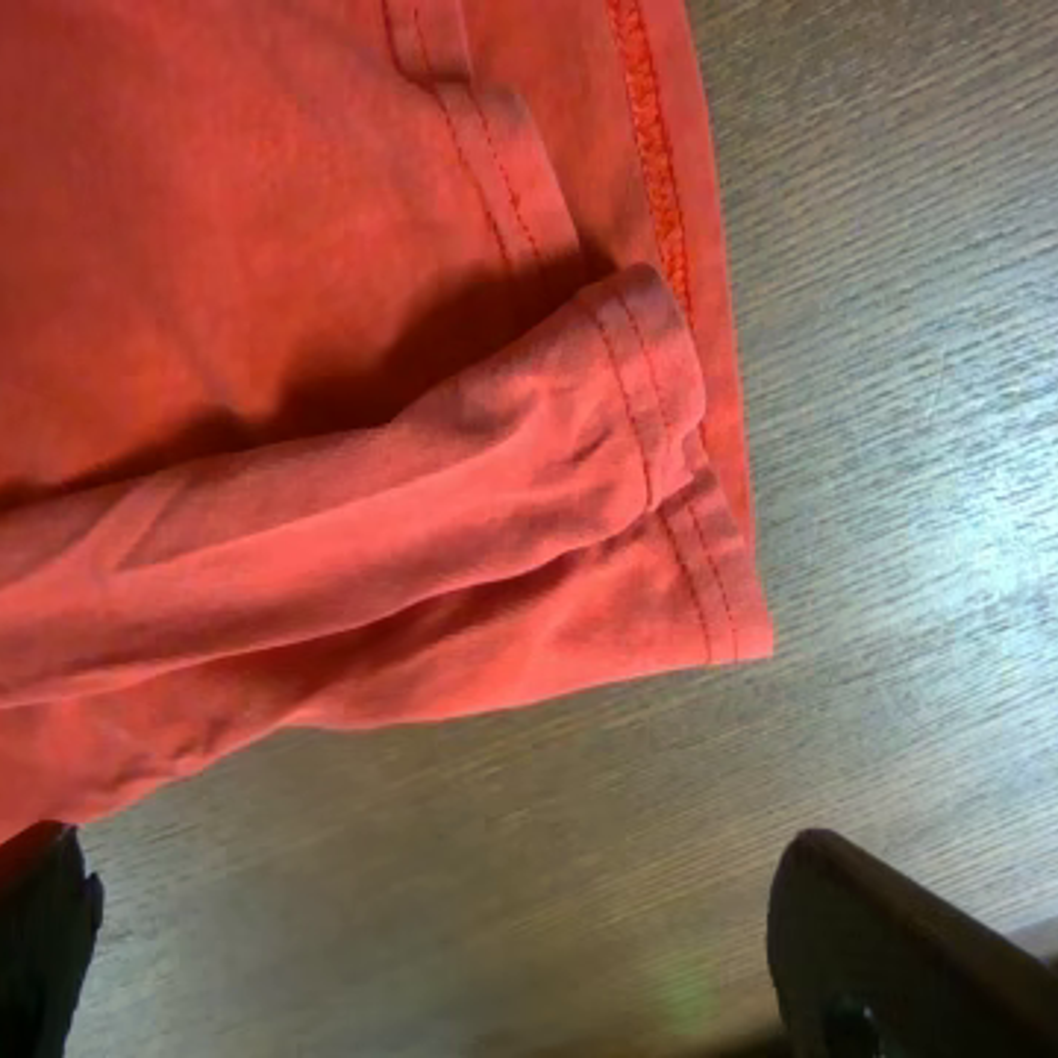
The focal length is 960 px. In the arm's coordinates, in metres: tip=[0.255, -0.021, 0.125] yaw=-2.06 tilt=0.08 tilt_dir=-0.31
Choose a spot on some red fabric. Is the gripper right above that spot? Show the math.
Red fabric: pixel (121, 395)
Spot straight below the gripper: (440, 489)
Error right in the picture ≈ -0.073 m
Error up in the picture ≈ 0.019 m
Picture right, in the arm's axes = (cos(yaw), sin(yaw)) = (cos(-2.06), sin(-2.06)) = (-0.470, -0.883)
Picture up, in the arm's axes = (-sin(yaw), cos(yaw)) = (0.883, -0.470)
Move = error right * picture right + error up * picture up = -0.073 * (-0.470, -0.883) + 0.019 * (0.883, -0.470) = (0.051, 0.056) m
Goal = tip + move = (0.255, -0.021) + (0.051, 0.056) = (0.306, 0.035) m
Distance to move = sqrt(0.051^2 + 0.056^2) = 0.076 m
Lined up (within 0.02 m)? 0.076 >= 0.02, so no
